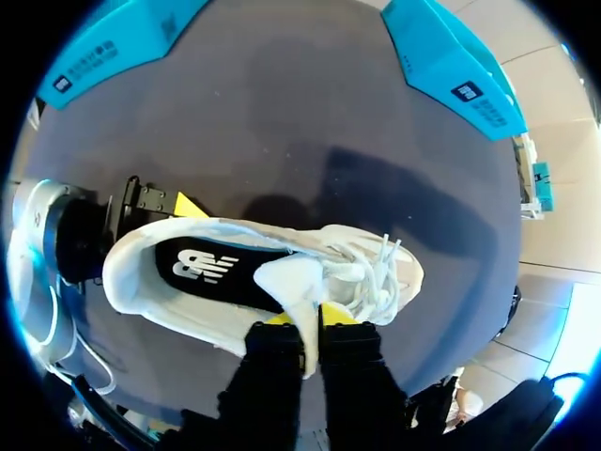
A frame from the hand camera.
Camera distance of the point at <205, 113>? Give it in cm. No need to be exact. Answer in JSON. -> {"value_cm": 17}
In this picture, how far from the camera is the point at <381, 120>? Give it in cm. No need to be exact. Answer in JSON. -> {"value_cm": 24}
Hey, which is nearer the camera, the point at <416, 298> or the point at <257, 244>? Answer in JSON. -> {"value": "point at <257, 244>"}
